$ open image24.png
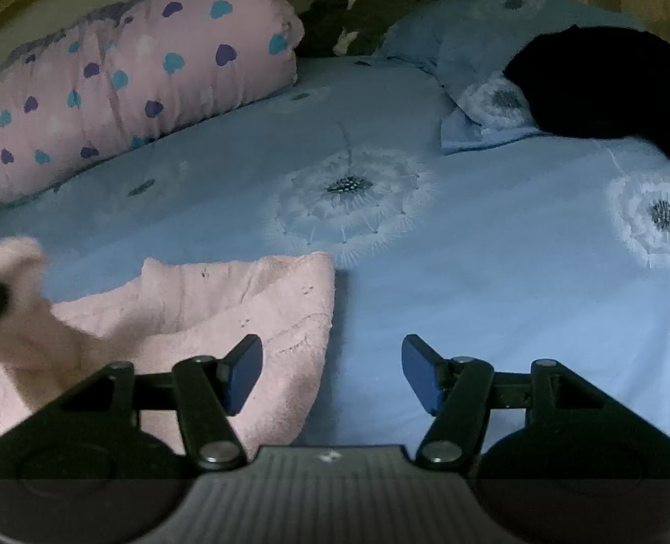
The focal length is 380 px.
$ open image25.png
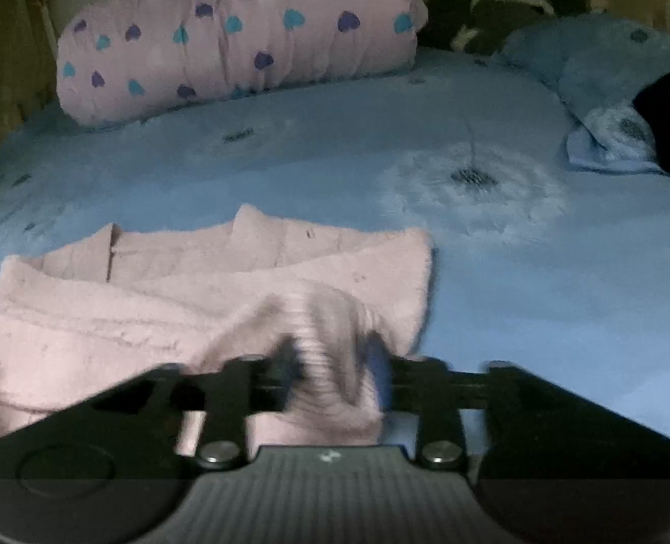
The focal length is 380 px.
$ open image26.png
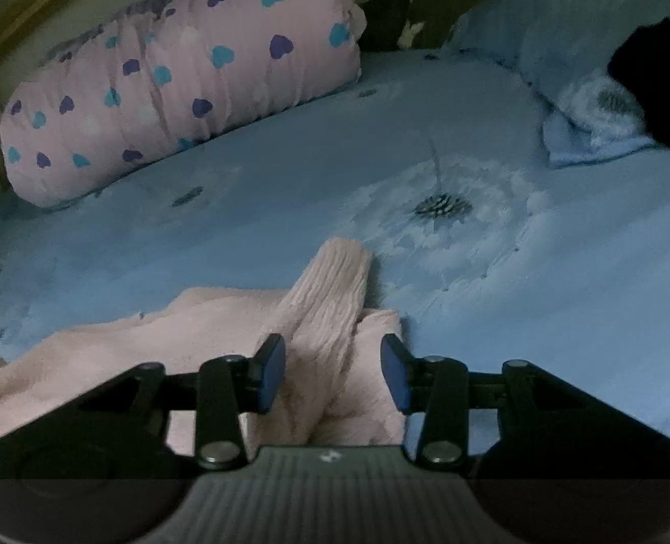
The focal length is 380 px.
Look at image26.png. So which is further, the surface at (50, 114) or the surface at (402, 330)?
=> surface at (50, 114)
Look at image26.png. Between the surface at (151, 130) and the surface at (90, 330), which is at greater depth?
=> surface at (151, 130)
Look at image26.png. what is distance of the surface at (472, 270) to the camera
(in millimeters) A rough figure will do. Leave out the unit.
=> 236
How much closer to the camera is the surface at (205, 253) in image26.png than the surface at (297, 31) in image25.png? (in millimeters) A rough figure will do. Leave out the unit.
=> 255
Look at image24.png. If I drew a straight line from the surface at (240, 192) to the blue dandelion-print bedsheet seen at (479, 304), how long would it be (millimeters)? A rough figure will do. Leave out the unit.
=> 300
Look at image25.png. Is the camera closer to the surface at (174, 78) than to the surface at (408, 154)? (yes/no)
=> No.
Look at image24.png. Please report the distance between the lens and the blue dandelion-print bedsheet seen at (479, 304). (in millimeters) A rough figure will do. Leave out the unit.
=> 236
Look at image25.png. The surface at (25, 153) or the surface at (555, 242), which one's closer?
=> surface at (555, 242)
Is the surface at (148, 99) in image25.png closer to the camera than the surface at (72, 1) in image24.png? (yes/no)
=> Yes.
